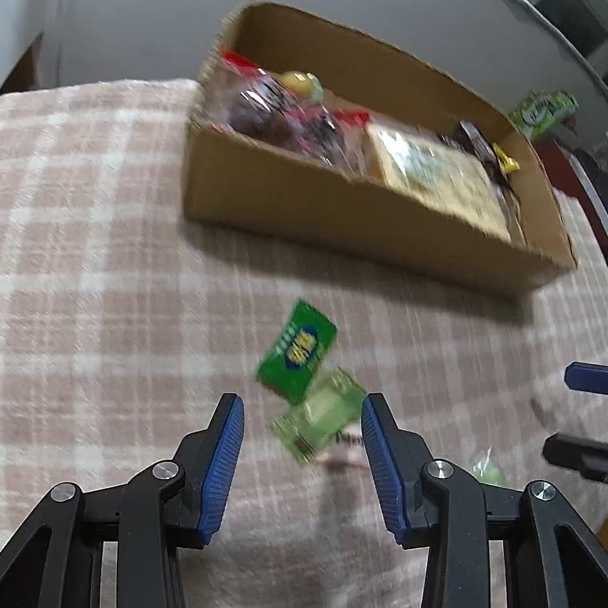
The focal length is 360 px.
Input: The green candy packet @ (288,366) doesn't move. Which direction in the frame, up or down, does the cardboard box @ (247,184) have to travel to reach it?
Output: down
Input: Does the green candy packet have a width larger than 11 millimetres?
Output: yes
